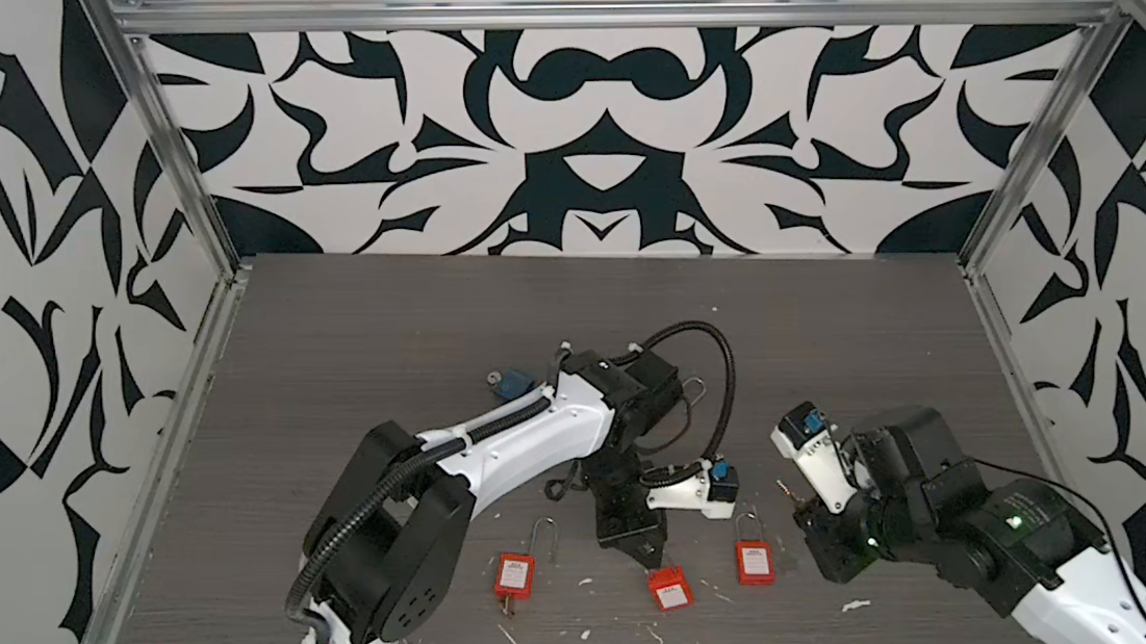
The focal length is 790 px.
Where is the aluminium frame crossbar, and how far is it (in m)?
(122, 14), 0.951 m
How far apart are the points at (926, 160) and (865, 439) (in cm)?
71.9
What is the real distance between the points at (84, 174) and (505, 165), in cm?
53.4
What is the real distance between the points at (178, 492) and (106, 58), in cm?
55.0
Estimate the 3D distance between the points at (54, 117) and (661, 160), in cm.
76.4
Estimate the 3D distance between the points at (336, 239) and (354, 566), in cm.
82.6
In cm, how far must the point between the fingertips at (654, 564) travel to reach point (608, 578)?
8.1
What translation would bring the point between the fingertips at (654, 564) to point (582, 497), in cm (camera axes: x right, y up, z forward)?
-7.9, 8.5, -6.5
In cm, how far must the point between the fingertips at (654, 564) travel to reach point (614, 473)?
15.6
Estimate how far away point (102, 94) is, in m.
1.007
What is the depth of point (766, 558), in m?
0.909
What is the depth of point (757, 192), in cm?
120.6
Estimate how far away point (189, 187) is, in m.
1.147
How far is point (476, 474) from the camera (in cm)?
54.9
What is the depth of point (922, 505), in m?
0.569
